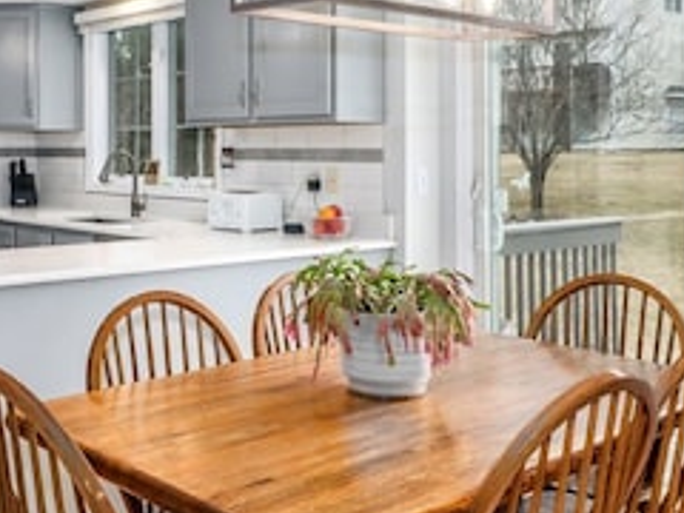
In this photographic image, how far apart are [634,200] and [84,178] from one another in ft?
11.1

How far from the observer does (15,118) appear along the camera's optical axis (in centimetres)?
563

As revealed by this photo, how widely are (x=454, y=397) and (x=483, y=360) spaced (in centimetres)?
41

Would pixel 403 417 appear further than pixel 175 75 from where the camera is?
No

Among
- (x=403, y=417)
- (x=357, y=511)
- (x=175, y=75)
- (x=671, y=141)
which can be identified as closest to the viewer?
(x=357, y=511)

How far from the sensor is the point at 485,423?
215 centimetres

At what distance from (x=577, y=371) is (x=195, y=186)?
2.95m

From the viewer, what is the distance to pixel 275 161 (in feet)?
15.1

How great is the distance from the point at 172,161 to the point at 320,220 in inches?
59.0

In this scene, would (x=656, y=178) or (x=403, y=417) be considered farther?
(x=656, y=178)

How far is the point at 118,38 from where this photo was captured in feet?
18.7

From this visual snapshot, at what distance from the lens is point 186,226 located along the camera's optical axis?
473 cm

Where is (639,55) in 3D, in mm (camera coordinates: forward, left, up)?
(3662, -1068, 753)

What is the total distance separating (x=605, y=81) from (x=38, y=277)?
2.25 m

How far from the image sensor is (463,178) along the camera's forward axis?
4134 mm

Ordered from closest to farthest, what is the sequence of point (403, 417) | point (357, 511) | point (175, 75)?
point (357, 511), point (403, 417), point (175, 75)

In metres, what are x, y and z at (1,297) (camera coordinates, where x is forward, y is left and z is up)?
(2.82, 1.05, -0.13)

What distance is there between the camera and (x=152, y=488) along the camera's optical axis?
5.63 feet

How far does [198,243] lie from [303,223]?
2.36ft

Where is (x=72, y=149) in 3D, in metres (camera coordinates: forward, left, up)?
(5.91, 1.74, 0.69)

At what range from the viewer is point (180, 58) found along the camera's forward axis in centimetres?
523

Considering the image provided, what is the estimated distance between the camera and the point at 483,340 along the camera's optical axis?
2.99 metres
